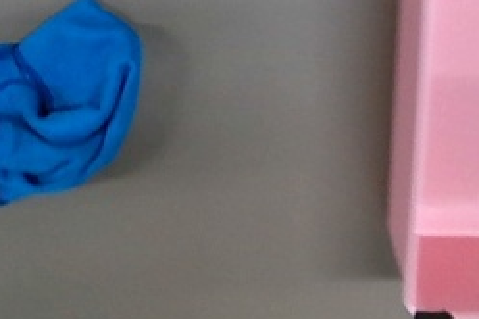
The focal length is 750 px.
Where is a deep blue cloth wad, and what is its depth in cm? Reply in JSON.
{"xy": [43, 110], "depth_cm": 48.2}
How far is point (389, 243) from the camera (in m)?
0.533
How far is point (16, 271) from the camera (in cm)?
53.6
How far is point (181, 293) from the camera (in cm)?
53.9
